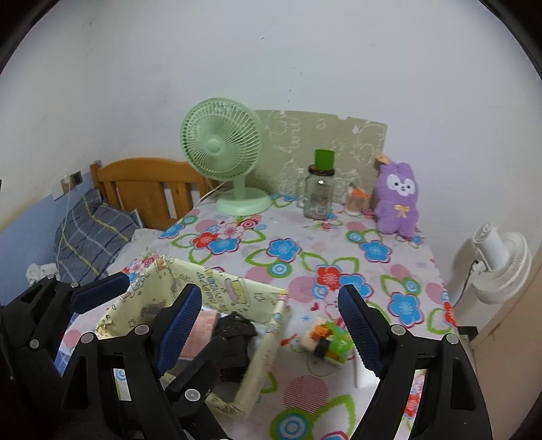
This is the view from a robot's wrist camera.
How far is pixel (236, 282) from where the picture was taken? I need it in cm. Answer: approximately 25.0 centimetres
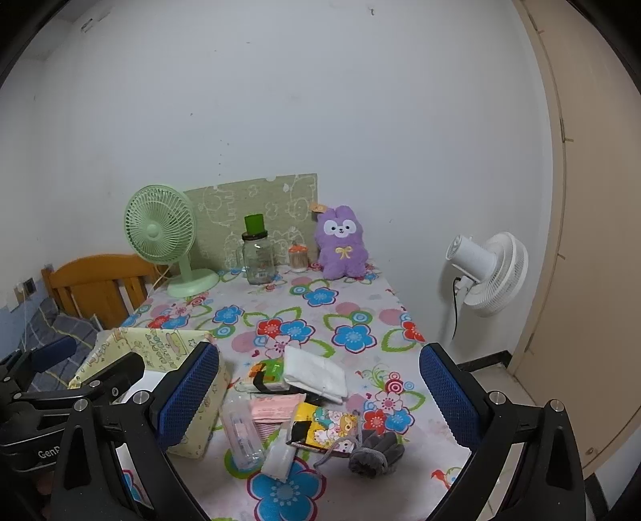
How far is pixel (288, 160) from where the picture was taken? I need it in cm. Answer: approximately 67.6 centimetres
